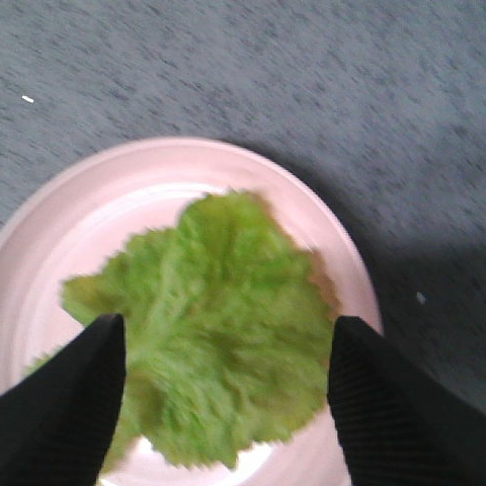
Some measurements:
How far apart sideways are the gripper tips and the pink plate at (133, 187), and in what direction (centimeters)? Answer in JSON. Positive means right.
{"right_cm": -4.8}
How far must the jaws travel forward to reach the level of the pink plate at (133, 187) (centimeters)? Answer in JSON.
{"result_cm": 14.6}
